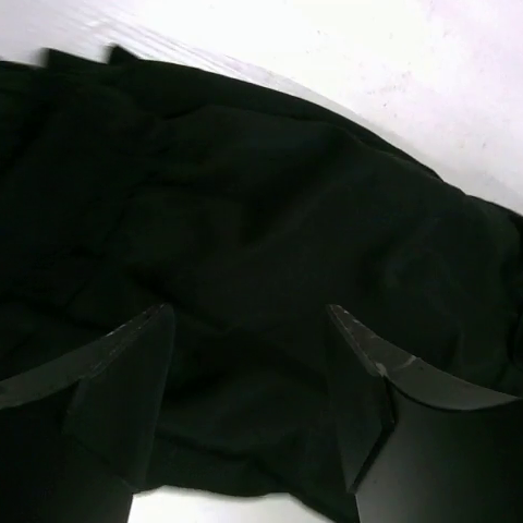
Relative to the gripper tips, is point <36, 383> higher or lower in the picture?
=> lower
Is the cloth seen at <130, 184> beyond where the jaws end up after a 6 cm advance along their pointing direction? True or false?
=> true
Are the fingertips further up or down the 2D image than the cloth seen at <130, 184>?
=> down
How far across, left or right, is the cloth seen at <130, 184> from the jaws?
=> 6.1 cm left
